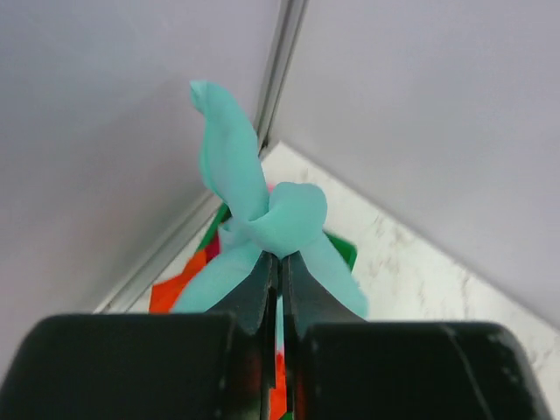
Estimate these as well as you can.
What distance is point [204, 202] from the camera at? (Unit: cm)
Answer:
About 64.4 cm
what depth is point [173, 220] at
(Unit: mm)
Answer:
About 595 mm
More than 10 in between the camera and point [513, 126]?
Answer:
Yep
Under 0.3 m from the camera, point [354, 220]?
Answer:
Nope
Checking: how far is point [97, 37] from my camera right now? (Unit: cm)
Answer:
About 25.0 cm
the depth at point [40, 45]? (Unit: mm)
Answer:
About 218 mm
